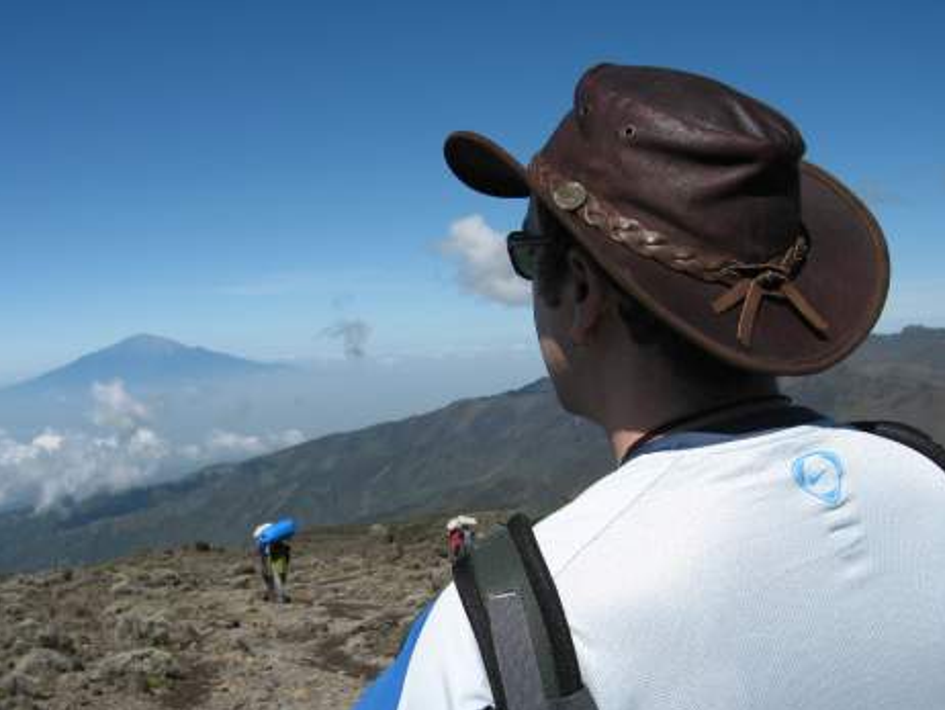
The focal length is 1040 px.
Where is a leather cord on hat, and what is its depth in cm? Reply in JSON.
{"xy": [694, 258], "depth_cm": 74.0}
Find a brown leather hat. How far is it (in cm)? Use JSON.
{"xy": [702, 217], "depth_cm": 74.1}
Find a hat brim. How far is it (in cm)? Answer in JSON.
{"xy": [690, 299], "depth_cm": 74.2}
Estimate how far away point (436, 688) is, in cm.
68.5
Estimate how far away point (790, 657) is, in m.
0.689
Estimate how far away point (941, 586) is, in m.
0.742
